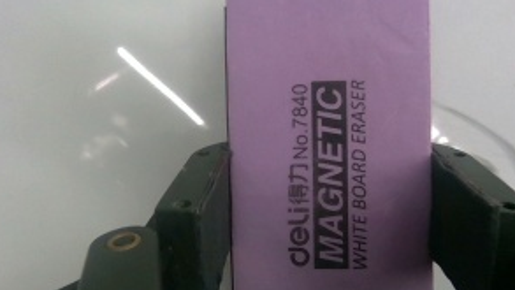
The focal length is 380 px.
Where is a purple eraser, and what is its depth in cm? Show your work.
Position in the image: (327, 58)
Endpoints: (232, 158), (429, 155)
Apparent size = √((429 − 232)² + (158 − 155)²) = 197 px
Actual size ≈ 4.5 cm
Depth = focal length × actual size ÷ apparent size = 380 × 4.5 ÷ 197 = 8.7 cm
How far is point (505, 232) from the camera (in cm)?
6.5
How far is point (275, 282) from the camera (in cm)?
9.1
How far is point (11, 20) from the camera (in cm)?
12.2
